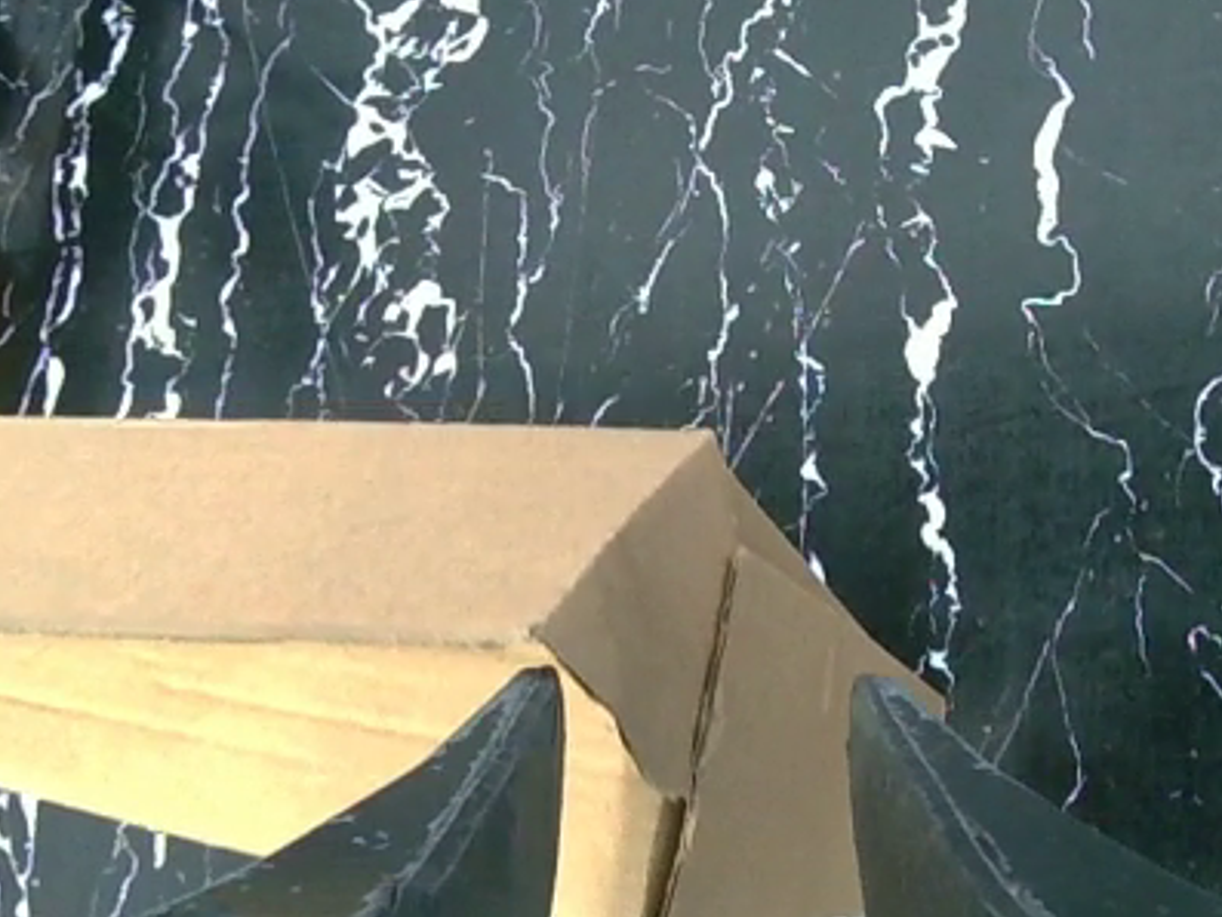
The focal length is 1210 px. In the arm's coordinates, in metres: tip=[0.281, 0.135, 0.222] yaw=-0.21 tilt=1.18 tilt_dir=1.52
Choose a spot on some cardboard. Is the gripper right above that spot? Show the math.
Cardboard: at (420, 561)
Spot straight below the gripper: (985, 806)
Gap right in the picture ≈ -0.039 m
Gap up in the picture ≈ 0.021 m
Picture right, in the arm's axes = (cos(yaw), sin(yaw)) = (cos(-0.21), sin(-0.21)) = (0.978, -0.208)
Picture up, in the arm's axes = (-sin(yaw), cos(yaw)) = (0.208, 0.978)
Move = gap right * picture right + gap up * picture up = -0.039 * (0.978, -0.208) + 0.021 * (0.208, 0.978) = (-0.034, 0.029) m
Goal = tip + move = (0.281, 0.135) + (-0.034, 0.029) = (0.247, 0.164) m
Distance to move = sqrt((-0.034)^2 + 0.029^2) = 0.045 m
Lined up (within 0.02 m)? 0.045 >= 0.02, so no
